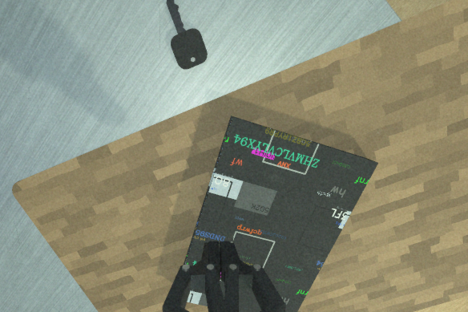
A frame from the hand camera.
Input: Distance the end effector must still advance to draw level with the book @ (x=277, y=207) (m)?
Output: 0.051 m
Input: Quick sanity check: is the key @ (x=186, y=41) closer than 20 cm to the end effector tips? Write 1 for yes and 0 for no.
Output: 1
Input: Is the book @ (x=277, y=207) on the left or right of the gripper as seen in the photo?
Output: right
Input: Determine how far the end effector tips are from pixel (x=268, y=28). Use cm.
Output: 17.9 cm
